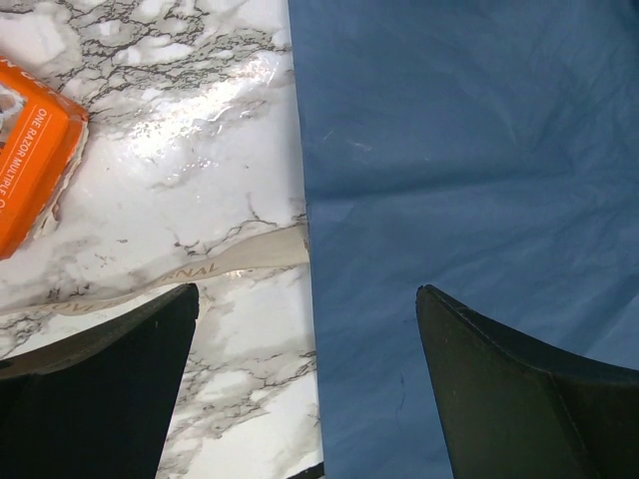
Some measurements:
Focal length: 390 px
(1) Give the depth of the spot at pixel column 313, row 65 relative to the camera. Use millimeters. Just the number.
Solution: 219
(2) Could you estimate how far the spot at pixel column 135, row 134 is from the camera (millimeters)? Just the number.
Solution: 222
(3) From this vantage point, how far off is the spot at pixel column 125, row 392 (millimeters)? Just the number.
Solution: 96
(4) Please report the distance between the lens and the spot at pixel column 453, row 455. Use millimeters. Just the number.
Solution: 111
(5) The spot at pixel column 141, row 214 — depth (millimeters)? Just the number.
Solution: 238
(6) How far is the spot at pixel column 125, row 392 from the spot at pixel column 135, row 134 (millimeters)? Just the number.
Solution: 171
